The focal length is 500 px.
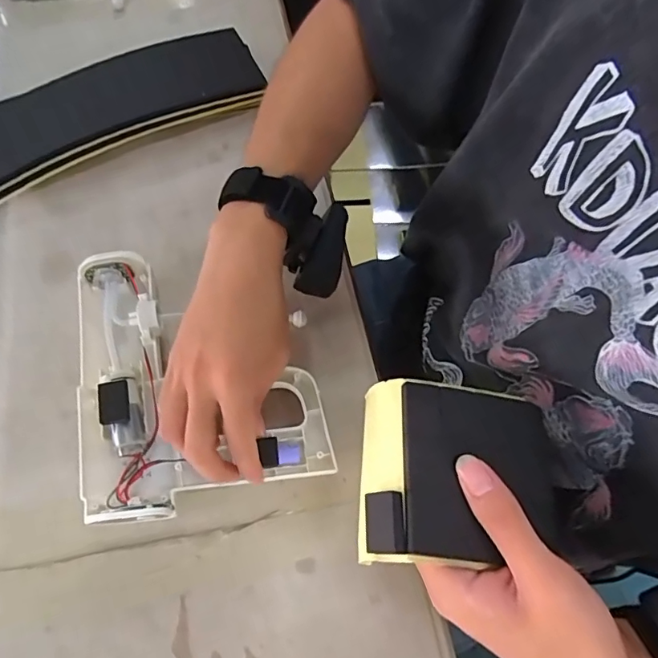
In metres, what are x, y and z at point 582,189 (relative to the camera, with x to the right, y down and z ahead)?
(0.126, -0.070, 0.265)

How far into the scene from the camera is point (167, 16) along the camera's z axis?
1.931 feet

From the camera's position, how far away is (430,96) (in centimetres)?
35.9

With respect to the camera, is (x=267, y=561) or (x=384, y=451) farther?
(x=267, y=561)

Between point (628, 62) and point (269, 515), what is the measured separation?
1.110 ft

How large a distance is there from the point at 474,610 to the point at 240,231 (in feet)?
0.81

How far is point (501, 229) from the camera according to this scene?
1.221 feet

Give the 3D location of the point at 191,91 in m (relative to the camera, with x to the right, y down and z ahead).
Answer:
(-0.167, -0.283, 0.583)

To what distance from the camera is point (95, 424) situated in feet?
1.23

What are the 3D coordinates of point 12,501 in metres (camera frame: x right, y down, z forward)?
(-0.243, 0.132, 0.359)

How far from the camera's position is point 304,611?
347 mm

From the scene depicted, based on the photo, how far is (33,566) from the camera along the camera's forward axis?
0.34 metres

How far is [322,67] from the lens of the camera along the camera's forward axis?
363mm

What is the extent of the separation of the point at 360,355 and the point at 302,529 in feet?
0.48

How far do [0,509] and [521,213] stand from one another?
1.406ft

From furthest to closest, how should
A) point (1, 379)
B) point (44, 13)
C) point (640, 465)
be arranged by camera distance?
1. point (44, 13)
2. point (1, 379)
3. point (640, 465)

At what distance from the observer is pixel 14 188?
45.0 cm

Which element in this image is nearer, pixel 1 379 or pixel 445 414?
pixel 445 414

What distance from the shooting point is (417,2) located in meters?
0.33

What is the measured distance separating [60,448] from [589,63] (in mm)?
420

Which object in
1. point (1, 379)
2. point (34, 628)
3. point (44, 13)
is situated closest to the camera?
point (34, 628)

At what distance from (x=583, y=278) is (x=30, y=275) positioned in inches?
17.21
